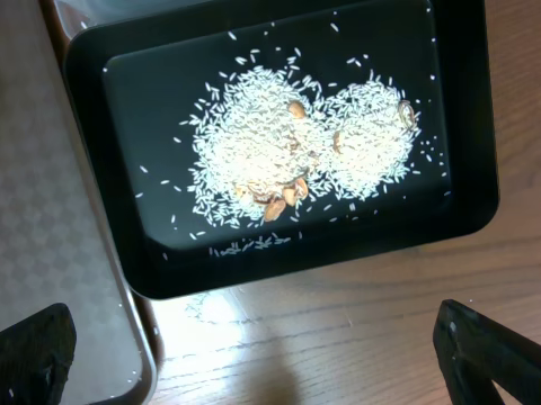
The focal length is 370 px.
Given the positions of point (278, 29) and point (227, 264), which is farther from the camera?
point (227, 264)

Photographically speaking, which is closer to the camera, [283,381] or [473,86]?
[473,86]

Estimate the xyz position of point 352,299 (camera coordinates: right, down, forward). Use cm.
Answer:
(6.9, 8.3, 31.8)

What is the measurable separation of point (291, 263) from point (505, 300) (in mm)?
201

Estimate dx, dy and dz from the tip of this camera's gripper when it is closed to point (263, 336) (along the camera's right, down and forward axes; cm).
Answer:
(0.0, 8.2, 22.1)

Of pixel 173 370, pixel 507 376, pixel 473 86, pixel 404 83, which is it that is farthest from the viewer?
pixel 173 370

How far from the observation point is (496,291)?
1.085 ft

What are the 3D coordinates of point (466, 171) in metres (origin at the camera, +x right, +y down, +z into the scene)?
(0.151, -0.024, 0.292)

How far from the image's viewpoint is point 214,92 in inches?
10.64

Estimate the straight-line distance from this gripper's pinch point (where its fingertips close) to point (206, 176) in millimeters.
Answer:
199

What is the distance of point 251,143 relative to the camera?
0.899 feet

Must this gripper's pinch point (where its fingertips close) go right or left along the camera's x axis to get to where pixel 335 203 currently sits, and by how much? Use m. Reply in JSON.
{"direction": "right", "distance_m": 0.058}

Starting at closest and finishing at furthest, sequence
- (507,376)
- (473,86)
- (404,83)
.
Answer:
(507,376)
(473,86)
(404,83)

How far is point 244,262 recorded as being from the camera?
11.44 inches

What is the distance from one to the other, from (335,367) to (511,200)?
0.675ft

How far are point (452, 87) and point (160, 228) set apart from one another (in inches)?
9.76

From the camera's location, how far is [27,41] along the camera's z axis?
24.9 centimetres

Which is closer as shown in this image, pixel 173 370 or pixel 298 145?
pixel 298 145

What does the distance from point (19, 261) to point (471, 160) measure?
0.360m

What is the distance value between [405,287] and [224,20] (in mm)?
257

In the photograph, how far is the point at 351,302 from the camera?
31.8 cm

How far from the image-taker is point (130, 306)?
11.43 inches

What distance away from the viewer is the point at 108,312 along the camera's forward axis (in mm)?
295

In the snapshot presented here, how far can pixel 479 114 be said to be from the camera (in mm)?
266

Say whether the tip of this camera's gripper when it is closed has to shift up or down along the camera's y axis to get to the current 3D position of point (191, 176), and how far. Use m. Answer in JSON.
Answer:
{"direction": "up", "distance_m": 0.055}

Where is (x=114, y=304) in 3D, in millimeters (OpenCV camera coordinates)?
(-129, 84, 294)

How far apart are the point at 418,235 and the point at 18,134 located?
1.023ft
